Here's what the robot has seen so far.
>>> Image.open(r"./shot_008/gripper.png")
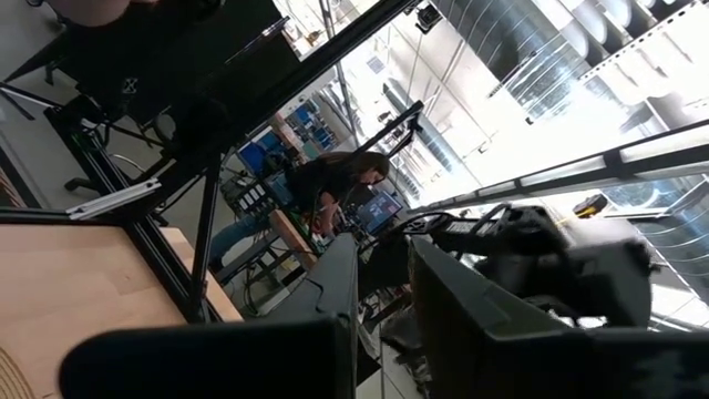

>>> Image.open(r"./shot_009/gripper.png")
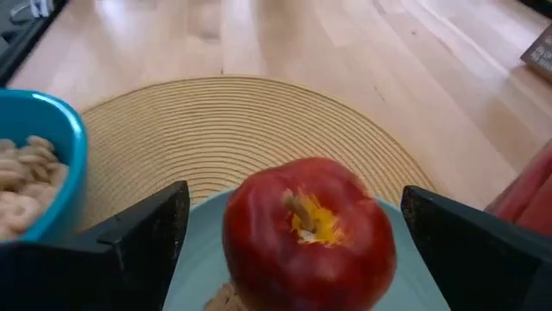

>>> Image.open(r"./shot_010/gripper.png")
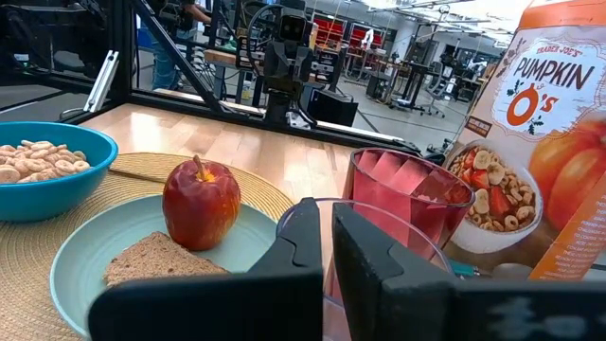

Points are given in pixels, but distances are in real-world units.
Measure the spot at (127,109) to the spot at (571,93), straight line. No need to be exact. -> The distance is about 0.8 m.
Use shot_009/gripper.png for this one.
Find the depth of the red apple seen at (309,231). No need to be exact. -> That's 0.1 m.
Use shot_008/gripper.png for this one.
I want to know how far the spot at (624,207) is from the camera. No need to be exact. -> That's 2.5 m.
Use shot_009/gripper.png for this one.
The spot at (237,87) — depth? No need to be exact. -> Somewhere near 0.3 m.
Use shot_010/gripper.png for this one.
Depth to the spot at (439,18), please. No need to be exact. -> Somewhere near 4.0 m.
